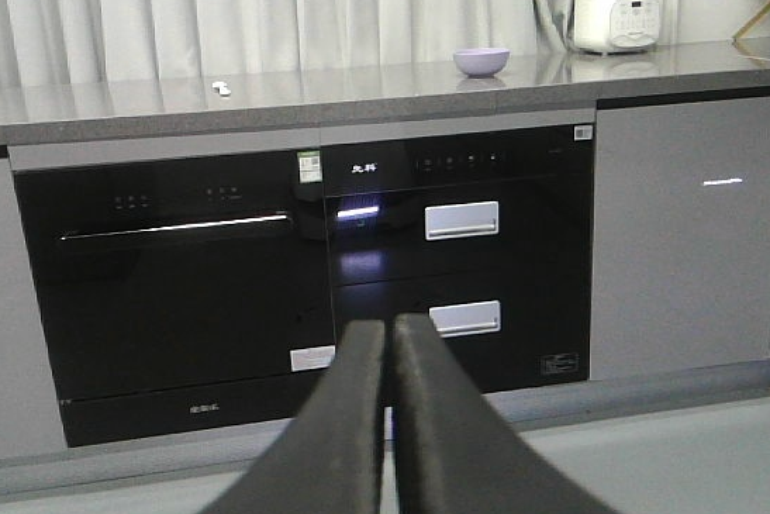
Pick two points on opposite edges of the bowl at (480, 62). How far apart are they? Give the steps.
True size ≈ 11.5 cm
Endpoints: (455, 62), (506, 62)
Apparent size = 506 − 455 = 51 px
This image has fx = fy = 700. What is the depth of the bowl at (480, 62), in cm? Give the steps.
Distance from the camera = focal length × true size ÷ apparent size = 700 × 11.5 ÷ 51 = 157.8 cm
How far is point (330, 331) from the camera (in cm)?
153.8
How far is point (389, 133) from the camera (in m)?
1.433
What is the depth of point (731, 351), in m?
1.704
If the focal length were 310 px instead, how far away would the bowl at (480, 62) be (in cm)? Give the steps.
Distance from the camera = focal length × true size ÷ apparent size = 310 × 11.5 ÷ 51 = 69.9 cm
